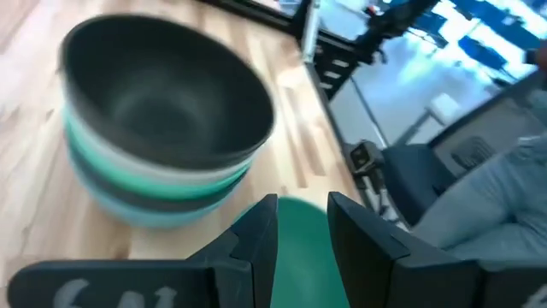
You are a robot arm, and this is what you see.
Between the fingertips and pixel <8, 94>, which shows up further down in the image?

the fingertips

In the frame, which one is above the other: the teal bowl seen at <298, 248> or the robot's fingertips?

the robot's fingertips

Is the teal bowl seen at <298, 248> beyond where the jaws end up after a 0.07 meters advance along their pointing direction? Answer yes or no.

yes

